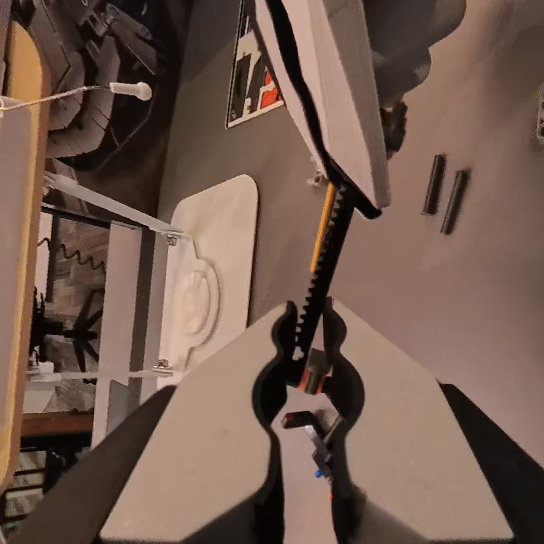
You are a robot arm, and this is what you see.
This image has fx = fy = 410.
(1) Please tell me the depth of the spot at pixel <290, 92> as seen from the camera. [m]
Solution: 0.176 metres
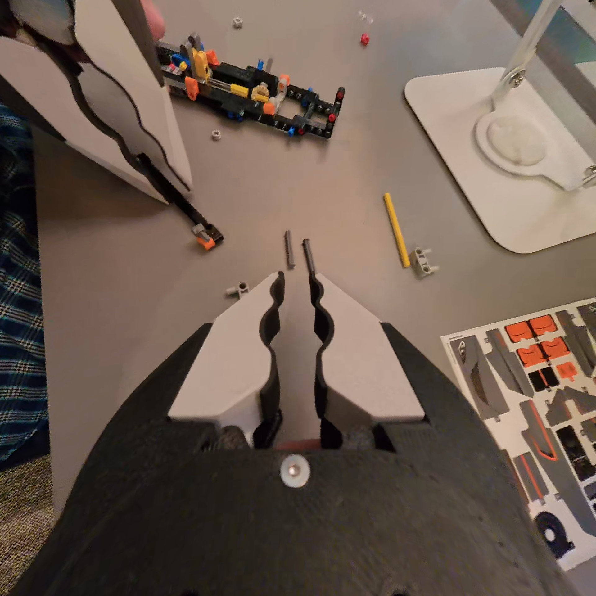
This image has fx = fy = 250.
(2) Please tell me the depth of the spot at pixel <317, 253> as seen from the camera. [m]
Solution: 0.203 metres
